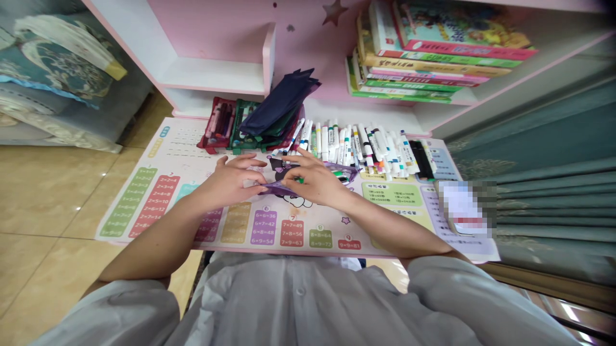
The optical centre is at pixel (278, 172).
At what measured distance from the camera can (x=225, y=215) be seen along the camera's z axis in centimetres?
31.5

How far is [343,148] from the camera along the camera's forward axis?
1.208 ft

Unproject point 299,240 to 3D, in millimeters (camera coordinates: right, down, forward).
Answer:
(43, 183, 302)

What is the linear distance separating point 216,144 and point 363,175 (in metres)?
0.384

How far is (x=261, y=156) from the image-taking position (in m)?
0.384

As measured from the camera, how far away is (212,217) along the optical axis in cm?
31.1

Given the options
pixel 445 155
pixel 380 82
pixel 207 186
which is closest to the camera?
pixel 207 186

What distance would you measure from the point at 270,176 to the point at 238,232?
0.170 m

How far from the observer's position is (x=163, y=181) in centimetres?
33.8

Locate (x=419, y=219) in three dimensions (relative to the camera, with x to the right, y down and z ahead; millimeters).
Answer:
(326, 143, 343)

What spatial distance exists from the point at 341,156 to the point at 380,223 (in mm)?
207

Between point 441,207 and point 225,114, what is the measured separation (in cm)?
65.7

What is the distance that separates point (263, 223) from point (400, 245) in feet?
0.787

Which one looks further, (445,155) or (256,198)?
(445,155)

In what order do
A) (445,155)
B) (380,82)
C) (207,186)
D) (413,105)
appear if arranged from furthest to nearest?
(413,105), (445,155), (380,82), (207,186)

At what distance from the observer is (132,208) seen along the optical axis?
30.6cm

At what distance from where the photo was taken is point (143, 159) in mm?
358

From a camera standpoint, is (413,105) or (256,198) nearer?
(256,198)

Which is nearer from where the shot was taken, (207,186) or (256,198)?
(207,186)

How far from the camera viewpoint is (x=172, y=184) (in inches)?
13.28

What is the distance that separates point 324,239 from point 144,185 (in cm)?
42.0

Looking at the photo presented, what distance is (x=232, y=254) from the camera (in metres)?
0.342

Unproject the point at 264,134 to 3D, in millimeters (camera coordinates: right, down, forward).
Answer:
(-30, -111, 325)
